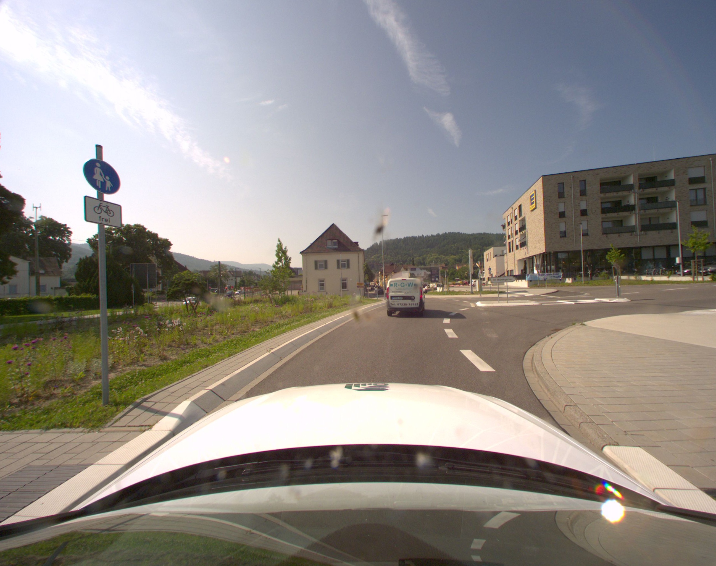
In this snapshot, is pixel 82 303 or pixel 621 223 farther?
pixel 621 223

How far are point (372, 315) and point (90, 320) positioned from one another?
549 inches

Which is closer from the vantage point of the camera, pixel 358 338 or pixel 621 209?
pixel 358 338

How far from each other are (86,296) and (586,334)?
47564 mm

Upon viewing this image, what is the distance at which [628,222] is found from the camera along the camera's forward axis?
41219 mm

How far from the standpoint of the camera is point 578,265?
151ft

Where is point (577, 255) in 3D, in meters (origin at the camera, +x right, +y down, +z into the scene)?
(38.57, -4.66, 48.18)

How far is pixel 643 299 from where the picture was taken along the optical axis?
1704 cm

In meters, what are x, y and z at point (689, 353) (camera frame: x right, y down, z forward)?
(5.94, 1.30, 4.88)

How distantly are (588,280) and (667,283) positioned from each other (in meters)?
12.7

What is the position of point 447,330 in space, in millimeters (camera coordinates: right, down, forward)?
(2727, 1572, 8625)

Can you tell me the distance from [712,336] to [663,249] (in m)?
50.5

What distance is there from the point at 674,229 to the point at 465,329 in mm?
51484

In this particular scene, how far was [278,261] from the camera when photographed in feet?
82.8

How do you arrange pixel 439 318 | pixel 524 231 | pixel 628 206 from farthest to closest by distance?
pixel 524 231
pixel 628 206
pixel 439 318

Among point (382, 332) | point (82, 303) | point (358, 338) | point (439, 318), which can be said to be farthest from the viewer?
point (82, 303)

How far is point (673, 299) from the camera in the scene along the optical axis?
16125 mm

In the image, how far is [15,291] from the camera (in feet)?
174

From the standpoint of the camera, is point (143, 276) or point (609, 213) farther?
point (143, 276)

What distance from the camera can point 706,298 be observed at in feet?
49.9

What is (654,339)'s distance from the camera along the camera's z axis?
20.1 feet

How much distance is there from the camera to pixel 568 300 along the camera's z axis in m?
19.1

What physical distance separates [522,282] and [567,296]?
22685 millimetres
